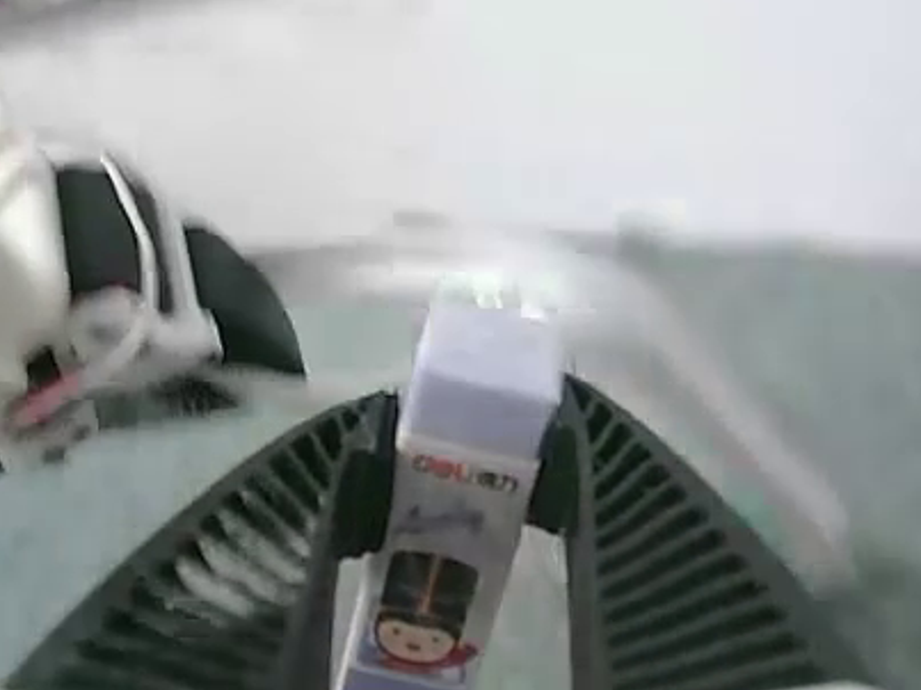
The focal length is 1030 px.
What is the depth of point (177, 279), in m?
0.267
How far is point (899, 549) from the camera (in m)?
0.365
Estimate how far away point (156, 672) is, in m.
0.080
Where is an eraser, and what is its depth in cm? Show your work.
Pixel: (451, 533)
Opposite edges: (388, 517), (515, 554)
Span in the image = √((515 - 388)² + (554 - 517)²) = 132 px
Real span ≈ 1.6 cm
Depth = focal length · real span / span in the image = 1030 · 1.6 / 132 = 12.5 cm
